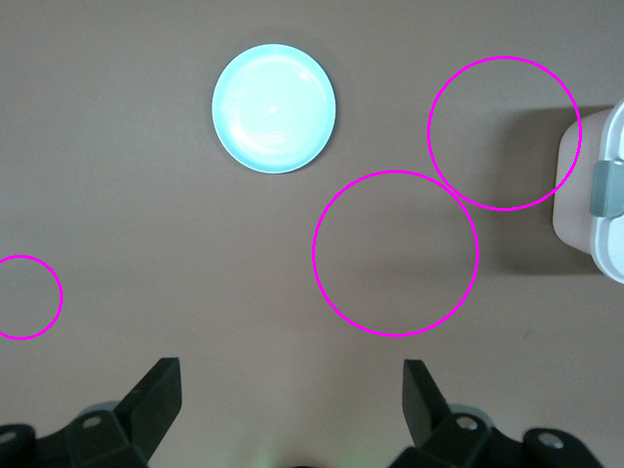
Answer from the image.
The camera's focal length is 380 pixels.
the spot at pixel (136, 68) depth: 57.8 cm
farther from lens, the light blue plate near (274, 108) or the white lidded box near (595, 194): The light blue plate
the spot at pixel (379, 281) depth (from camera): 62.4 cm
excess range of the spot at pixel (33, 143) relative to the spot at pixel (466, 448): 51.1 cm
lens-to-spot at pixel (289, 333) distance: 64.8 cm
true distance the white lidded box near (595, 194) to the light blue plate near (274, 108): 43.9 cm
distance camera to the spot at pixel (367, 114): 57.5 cm
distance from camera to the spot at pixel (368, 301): 63.2 cm
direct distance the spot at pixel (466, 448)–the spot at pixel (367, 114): 54.0 cm
